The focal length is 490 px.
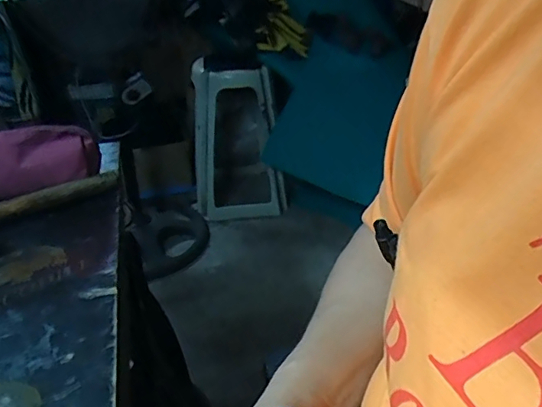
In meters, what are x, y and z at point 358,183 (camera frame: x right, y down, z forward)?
(0.310, -0.069, 1.749)

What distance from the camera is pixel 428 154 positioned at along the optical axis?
0.261 meters

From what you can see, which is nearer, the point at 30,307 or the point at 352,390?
the point at 352,390

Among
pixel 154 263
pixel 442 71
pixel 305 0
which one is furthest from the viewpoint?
pixel 305 0

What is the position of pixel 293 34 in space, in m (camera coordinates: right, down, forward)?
(0.078, -0.580, 1.687)

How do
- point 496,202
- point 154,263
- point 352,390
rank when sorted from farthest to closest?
point 154,263
point 352,390
point 496,202

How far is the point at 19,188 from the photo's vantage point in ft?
1.713

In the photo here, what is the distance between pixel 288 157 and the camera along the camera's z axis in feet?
5.472

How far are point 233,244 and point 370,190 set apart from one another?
1.704ft

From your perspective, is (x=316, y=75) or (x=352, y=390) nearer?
(x=352, y=390)

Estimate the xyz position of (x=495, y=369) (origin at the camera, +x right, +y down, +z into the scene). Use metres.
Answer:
(0.082, 0.061, 0.183)

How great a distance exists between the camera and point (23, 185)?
1.718ft

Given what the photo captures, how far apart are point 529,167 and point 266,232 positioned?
1.559 m

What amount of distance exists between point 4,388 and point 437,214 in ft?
1.001

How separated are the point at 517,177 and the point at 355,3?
1.750m

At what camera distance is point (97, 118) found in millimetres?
1973

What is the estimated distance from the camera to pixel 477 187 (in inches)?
8.34

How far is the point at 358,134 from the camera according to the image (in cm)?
172.6

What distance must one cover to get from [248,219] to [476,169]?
5.175 ft

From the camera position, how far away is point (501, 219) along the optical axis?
195 millimetres

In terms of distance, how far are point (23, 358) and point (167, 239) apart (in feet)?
4.321

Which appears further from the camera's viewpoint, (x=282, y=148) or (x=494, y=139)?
(x=282, y=148)

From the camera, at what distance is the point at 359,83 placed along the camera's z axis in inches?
66.78
